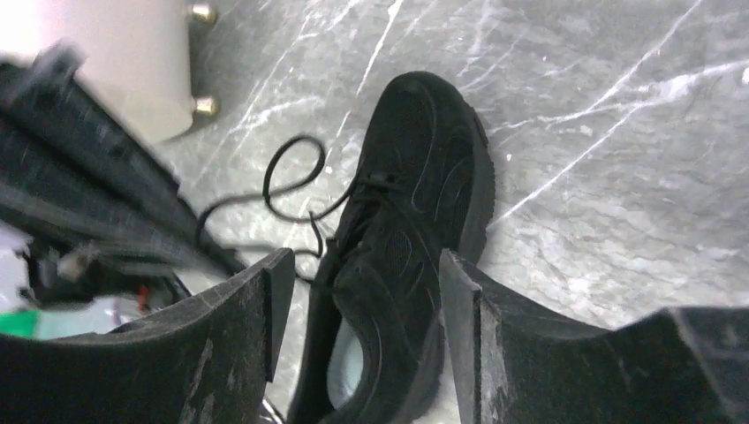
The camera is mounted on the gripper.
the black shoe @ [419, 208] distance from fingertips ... 115 mm.
